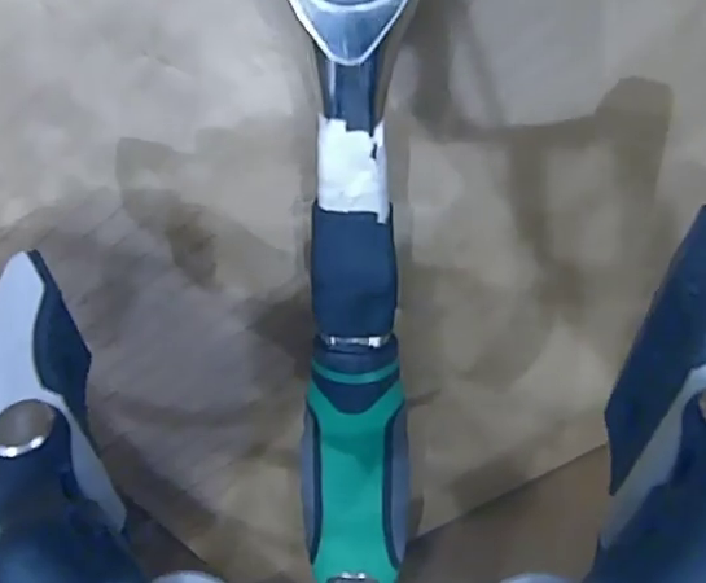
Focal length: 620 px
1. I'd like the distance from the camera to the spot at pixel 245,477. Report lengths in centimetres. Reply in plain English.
From the lens, the spot at pixel 245,477 is about 20.3 centimetres away.
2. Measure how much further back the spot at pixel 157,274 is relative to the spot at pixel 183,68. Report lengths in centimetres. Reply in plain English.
How much farther the spot at pixel 157,274 is than the spot at pixel 183,68 from the camera: 2.9 centimetres.
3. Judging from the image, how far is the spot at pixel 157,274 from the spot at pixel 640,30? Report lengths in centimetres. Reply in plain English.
The spot at pixel 157,274 and the spot at pixel 640,30 are 13.5 centimetres apart.
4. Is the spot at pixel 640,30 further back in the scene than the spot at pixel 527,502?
no
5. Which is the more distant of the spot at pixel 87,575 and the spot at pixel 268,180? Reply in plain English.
From the camera's viewpoint, the farther of the spot at pixel 87,575 and the spot at pixel 268,180 is the spot at pixel 268,180.
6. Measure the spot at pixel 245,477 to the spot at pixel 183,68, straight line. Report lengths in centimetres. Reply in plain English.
The real-world distance between the spot at pixel 245,477 and the spot at pixel 183,68 is approximately 12.3 centimetres.
